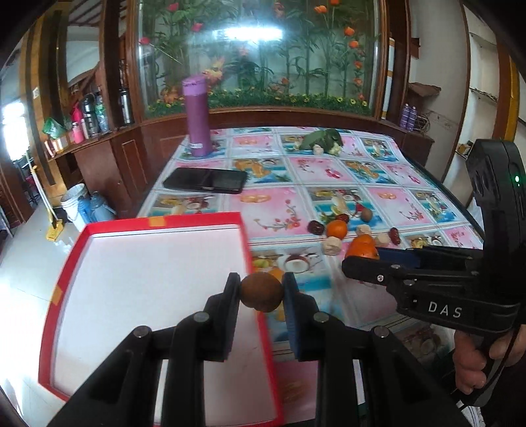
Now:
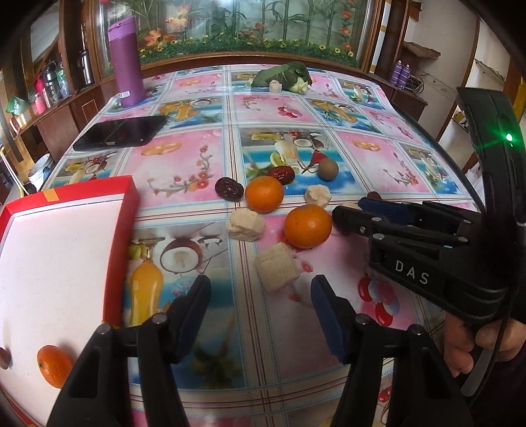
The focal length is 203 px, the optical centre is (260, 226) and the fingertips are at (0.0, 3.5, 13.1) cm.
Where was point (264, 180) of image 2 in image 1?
[338, 222]
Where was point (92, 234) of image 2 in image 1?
[222, 252]
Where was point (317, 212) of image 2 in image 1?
[368, 238]
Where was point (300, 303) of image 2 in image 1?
[367, 286]
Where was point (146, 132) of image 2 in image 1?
[238, 184]
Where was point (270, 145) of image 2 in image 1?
[329, 200]
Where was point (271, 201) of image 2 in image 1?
[342, 233]
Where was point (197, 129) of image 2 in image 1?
[276, 186]
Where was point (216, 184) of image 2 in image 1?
[308, 224]
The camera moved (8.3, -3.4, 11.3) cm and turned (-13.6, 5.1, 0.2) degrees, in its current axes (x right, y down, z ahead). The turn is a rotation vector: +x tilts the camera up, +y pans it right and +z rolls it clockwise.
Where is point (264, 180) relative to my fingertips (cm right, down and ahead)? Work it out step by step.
In image 1: (338, 222)
Lens distortion: too large to triangulate
Depth ≈ 15.7 cm
Right of the camera ≈ 0.4 cm
Down from the camera ≈ -3.7 cm
Offset = (right, down, depth) − fingertips = (0.4, -3.7, 15.7) − (0.0, 3.5, 13.1) = (0.4, -7.2, 2.6) cm
Between the fingers? no
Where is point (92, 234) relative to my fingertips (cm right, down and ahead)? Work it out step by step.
In image 1: (222, 252)
Lens distortion: too large to triangulate
Depth ≈ 13.7 cm
Right of the camera ≈ -15.2 cm
Down from the camera ≈ 0.7 cm
Offset = (right, down, depth) − fingertips = (-15.2, 0.7, 13.7) − (0.0, 3.5, 13.1) = (-15.2, -2.8, 0.6) cm
Between the fingers? no
